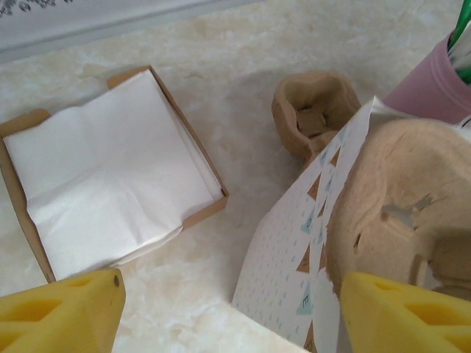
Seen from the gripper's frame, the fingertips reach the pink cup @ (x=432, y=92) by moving 0.221 metres right, 0.019 metres up and 0.260 metres forward.
